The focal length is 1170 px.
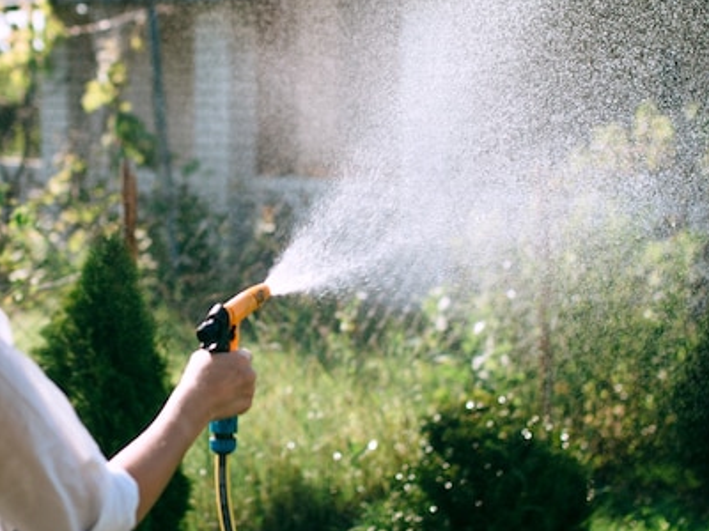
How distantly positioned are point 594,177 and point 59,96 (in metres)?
9.14

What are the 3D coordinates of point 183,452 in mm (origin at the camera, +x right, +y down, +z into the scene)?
(-259, 283, 1777)

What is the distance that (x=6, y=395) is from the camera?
1418mm

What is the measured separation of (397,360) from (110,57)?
4.71 metres

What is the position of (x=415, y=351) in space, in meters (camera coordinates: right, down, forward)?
(0.32, 0.44, 6.10)

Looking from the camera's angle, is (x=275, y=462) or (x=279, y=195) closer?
(x=275, y=462)

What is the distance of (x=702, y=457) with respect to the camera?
5.27 meters

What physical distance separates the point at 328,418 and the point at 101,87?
16.6 feet

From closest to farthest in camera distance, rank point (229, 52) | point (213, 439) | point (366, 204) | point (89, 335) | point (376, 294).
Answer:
1. point (213, 439)
2. point (89, 335)
3. point (366, 204)
4. point (376, 294)
5. point (229, 52)

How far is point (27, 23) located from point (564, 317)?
583cm

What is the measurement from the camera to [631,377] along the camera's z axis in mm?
5451

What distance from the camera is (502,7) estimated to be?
6628 millimetres

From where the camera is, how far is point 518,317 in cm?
563

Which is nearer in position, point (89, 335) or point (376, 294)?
point (89, 335)

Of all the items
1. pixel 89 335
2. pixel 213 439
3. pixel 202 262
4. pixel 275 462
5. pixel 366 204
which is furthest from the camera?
pixel 202 262

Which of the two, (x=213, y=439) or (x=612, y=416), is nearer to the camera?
(x=213, y=439)

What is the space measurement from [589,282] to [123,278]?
2.55 meters

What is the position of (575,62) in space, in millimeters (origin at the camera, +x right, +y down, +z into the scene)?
(1188, -1093, 6329)

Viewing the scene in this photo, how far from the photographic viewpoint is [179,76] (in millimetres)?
12444

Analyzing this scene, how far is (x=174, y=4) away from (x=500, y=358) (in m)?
6.90

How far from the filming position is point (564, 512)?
13.9 ft

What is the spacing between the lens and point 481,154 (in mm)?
6214

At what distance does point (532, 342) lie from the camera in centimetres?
558
